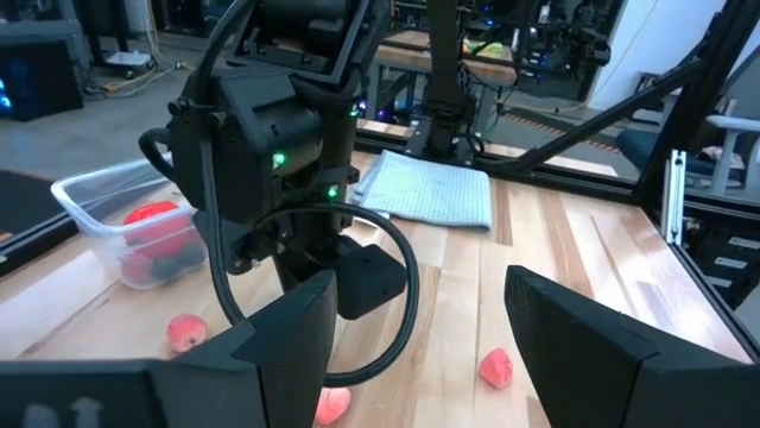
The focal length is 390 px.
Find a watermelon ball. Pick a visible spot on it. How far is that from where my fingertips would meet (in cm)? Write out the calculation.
Where the fingertips would meet: at (419, 285), depth ≈ 11.0 cm
Watermelon ball: at (188, 327), depth ≈ 31.1 cm
Forward = object depth - fingertip depth = 31.1 - 11.0 = 20.1 cm
Right of the fingertips ≈ -16.9 cm
Down from the fingertips ≈ 7.0 cm
Distance = √(forward² + right² + down²) = √(20.1² + (-16.9)² + 7.0²) = 27.2 cm
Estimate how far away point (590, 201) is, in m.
0.665
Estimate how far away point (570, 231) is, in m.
0.567
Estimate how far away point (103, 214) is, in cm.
40.1
